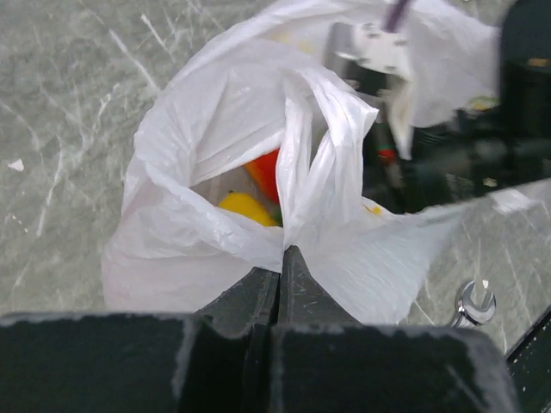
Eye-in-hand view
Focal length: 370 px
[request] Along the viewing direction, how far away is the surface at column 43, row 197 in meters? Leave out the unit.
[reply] 0.346
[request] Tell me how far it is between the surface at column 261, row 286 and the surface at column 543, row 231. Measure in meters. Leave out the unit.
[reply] 0.512
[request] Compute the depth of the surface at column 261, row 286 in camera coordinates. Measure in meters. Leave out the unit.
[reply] 0.097
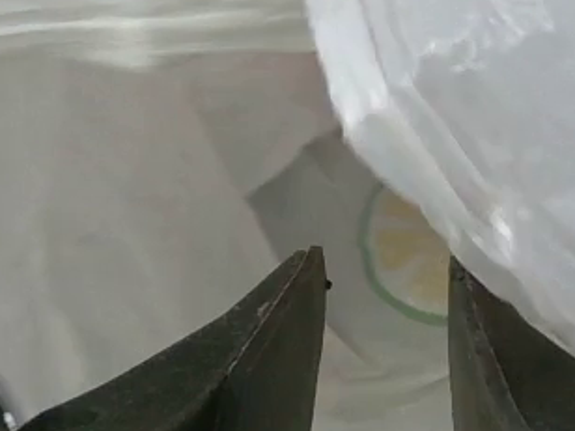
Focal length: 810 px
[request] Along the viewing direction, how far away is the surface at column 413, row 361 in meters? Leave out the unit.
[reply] 0.287
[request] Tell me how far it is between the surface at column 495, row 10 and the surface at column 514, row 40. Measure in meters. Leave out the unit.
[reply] 0.005
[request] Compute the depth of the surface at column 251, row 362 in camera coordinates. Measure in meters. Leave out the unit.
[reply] 0.095
